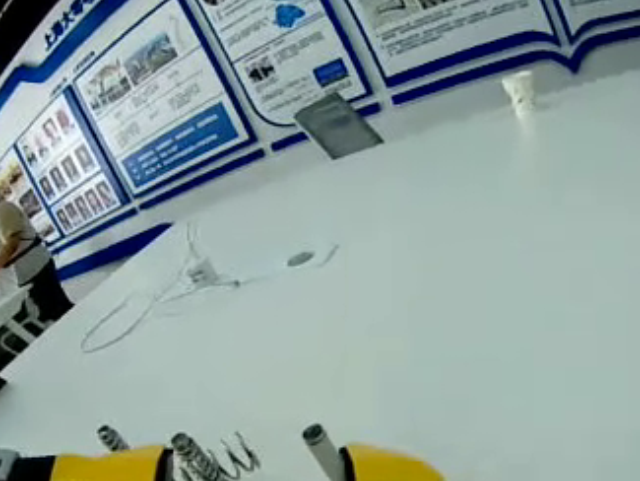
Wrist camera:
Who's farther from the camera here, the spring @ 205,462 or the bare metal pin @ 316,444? spring
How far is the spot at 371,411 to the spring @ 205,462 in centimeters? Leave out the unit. 11.4
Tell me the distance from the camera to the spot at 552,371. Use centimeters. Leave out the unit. 22.2
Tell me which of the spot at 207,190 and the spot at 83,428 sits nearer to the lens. spot at 83,428
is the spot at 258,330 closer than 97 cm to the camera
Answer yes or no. yes
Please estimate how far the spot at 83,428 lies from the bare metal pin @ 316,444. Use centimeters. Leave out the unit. 32.9
